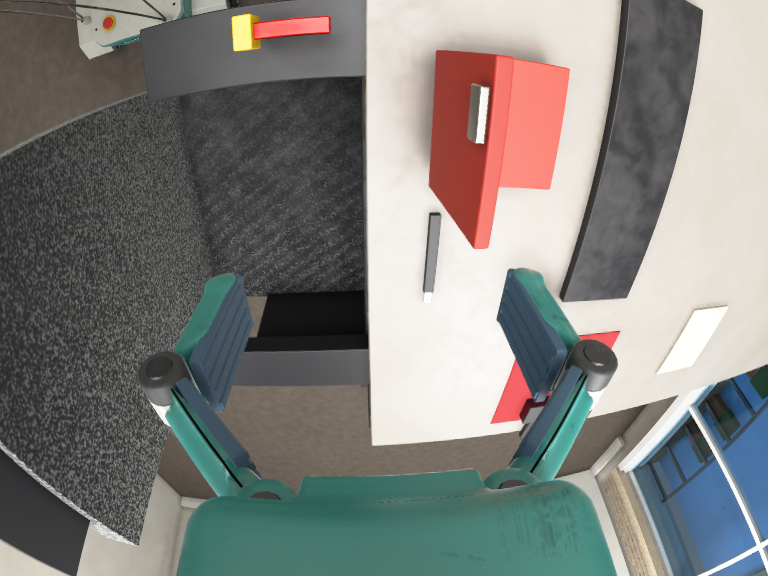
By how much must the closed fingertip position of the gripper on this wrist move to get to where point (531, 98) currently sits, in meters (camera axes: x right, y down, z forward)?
(0.162, -0.207, 0.205)

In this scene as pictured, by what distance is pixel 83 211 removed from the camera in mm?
319

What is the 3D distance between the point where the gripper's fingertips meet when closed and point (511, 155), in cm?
32.3

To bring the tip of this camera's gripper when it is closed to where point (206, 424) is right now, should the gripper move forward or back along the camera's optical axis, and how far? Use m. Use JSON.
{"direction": "back", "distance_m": 0.061}

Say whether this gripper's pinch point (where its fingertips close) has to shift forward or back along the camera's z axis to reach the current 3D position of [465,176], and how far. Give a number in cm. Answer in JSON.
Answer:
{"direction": "forward", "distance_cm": 14.9}

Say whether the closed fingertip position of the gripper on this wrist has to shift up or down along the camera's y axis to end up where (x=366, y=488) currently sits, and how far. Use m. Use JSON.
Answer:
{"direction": "down", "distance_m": 0.031}

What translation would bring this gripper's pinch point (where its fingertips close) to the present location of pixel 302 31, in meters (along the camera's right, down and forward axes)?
(-0.073, -0.244, 0.148)

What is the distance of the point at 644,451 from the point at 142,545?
3.97m

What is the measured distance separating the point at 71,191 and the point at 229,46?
24.3 centimetres

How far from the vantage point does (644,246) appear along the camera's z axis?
0.52 meters

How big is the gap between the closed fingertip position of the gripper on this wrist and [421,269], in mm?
408

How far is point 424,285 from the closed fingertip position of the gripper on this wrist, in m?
0.41

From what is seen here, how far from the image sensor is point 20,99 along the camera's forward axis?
805 millimetres

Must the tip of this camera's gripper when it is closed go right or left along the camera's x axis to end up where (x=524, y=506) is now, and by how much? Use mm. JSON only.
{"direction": "right", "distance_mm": 25}

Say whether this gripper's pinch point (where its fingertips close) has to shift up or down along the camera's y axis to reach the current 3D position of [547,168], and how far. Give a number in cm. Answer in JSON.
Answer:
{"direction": "up", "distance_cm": 14.4}

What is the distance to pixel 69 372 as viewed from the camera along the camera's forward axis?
0.29m

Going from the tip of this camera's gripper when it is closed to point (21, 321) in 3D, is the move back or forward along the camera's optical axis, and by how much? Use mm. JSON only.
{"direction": "forward", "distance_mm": 87}

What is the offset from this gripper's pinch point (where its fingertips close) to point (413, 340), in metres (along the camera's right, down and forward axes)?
(0.053, 0.086, 0.489)

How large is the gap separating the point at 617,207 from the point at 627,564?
3.62 metres

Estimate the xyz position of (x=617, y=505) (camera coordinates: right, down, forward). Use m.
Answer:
(1.896, 1.766, 2.229)
